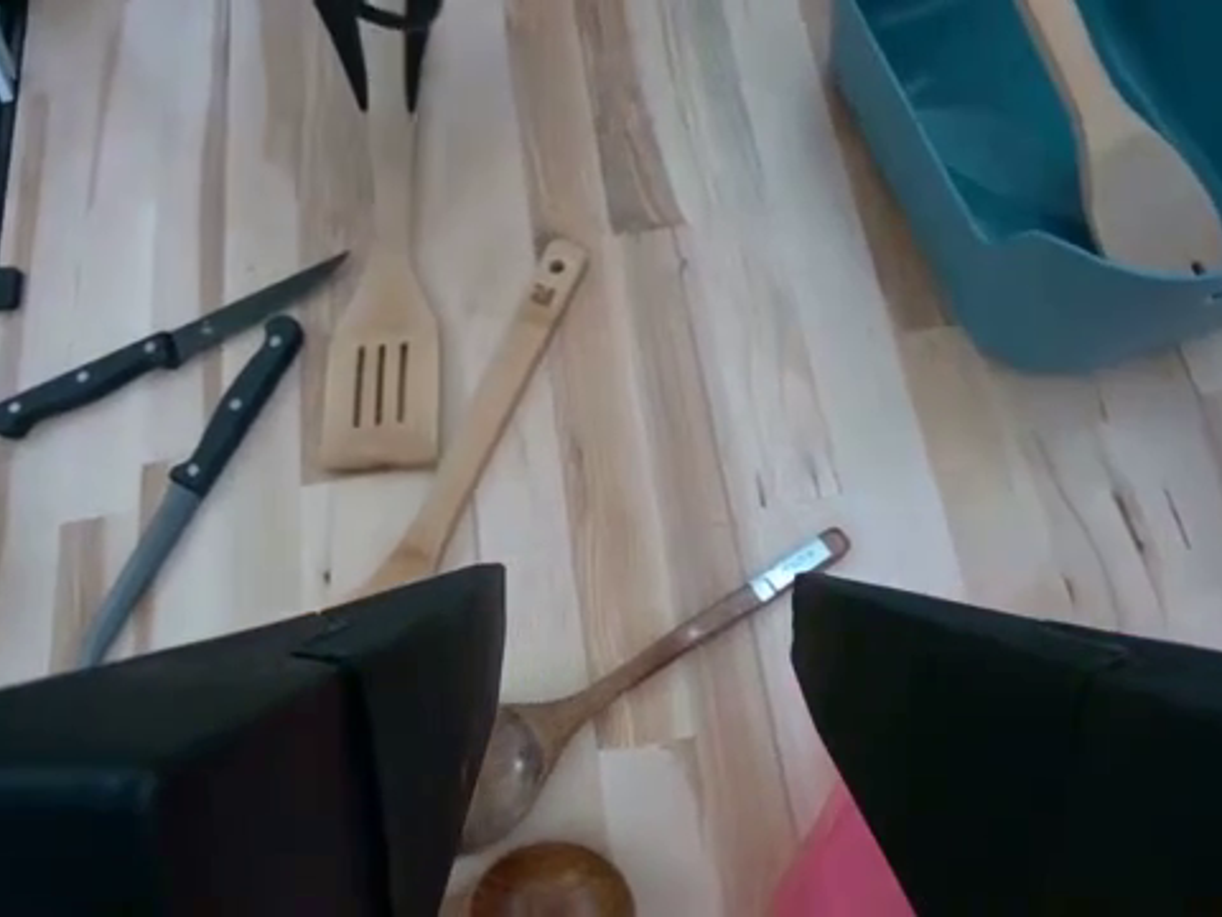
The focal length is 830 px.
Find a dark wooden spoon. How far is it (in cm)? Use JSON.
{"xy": [533, 729], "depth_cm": 36.5}
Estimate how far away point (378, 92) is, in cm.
50.2
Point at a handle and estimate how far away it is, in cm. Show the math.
Pixel: (250, 393)
Edge pixels: (188, 486), (295, 319)
Apparent size = √((295 − 188)² + (486 − 319)²) = 198 px
Real size ≈ 10.3 cm
Depth = focal length × real size ÷ apparent size = 830 × 10.3 ÷ 198 = 43.2 cm
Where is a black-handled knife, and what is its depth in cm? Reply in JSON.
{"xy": [159, 352], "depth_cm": 44.4}
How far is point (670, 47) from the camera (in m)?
0.49
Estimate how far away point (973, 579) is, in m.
0.38
